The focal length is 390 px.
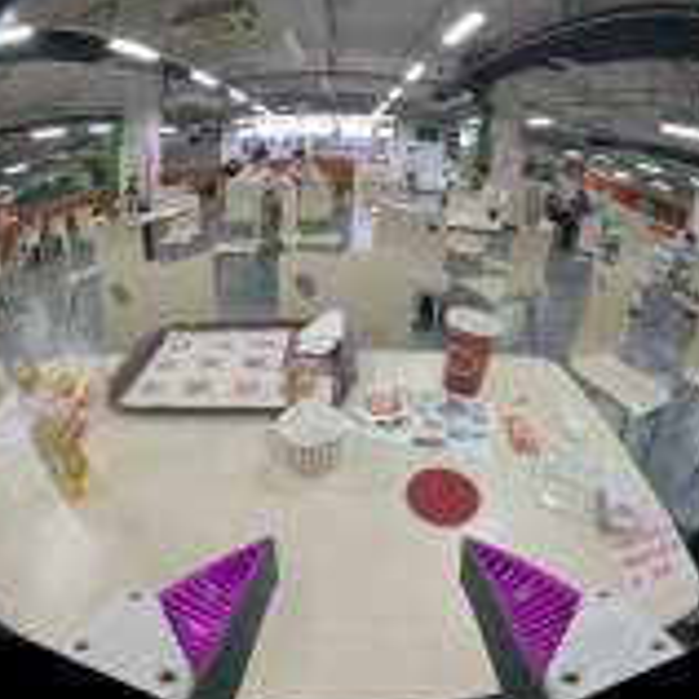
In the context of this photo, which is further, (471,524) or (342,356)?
(342,356)

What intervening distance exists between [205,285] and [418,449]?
2.258ft

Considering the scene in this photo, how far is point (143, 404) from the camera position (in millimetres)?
540

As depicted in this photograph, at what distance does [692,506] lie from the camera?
1182 mm

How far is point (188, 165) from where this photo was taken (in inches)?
259.22

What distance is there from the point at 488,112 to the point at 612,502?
705.9 cm

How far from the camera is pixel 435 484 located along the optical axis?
0.438 metres

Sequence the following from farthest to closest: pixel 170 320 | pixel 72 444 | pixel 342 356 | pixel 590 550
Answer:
pixel 170 320, pixel 342 356, pixel 72 444, pixel 590 550

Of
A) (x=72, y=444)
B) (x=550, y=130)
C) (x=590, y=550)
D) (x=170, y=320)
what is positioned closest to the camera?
(x=590, y=550)

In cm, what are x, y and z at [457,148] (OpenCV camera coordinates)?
(205.4, -409.5, 674.6)

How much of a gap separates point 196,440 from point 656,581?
63.0 cm

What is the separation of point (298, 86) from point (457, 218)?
616.3 centimetres

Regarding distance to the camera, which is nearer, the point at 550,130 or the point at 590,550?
the point at 590,550

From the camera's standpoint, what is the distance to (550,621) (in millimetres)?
72

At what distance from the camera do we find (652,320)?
3.362 metres

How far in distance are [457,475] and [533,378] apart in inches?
12.66

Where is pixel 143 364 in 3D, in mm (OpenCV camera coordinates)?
(-389, 18, 658)

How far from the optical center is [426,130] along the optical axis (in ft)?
22.699

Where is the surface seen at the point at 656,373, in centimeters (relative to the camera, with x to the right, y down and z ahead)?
(235.1, 9.8, 227.0)

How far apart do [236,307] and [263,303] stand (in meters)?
0.206

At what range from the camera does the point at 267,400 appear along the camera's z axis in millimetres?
577

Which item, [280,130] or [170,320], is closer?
[170,320]

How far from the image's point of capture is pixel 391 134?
702.6 cm
